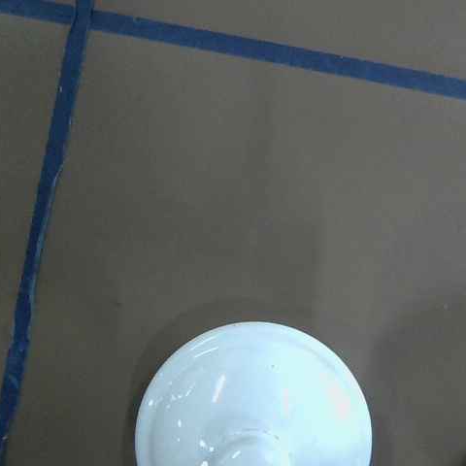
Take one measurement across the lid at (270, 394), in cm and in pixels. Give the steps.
Real span ~ 9.8 cm
Opposite edges: (145, 394), (361, 394)
Span in pixels = 361 - 145 = 216 px
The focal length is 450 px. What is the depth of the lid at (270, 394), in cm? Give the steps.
Depth = focal length * real span / span in pixels = 450 * 9.8 / 216 = 20.4 cm
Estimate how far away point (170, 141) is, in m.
0.216
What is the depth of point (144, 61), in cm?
21.6
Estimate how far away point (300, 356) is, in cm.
20.3
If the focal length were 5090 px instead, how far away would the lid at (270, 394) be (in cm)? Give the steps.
Depth = focal length * real span / span in pixels = 5090 * 9.8 / 216 = 230.9 cm
